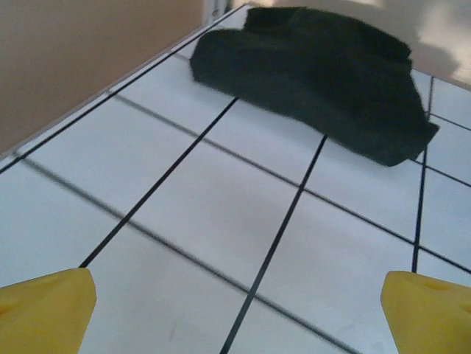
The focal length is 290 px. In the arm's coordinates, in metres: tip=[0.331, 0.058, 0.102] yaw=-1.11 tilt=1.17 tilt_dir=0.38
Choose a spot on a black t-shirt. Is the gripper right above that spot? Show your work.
Black t-shirt: at (317, 82)
Spot straight below the gripper: (208, 343)
Gap right in the image ≈ 0.079 m
Gap up in the image ≈ 0.197 m
Image right, in the arm's axes = (cos(yaw), sin(yaw)) = (cos(-1.11), sin(-1.11)) = (0.445, -0.896)
Image up, in the arm's axes = (-sin(yaw), cos(yaw)) = (0.896, 0.445)
Move = gap right × image right + gap up × image up = 0.079 × (0.445, -0.896) + 0.197 × (0.896, 0.445) = (0.212, 0.017) m
Goal = tip + move = (0.331, 0.058) + (0.212, 0.017) = (0.543, 0.075) m
Distance to move = √(0.212² + 0.017²) = 0.213 m
Lined up (within 0.02 m)? 0.213 ≥ 0.02, so no
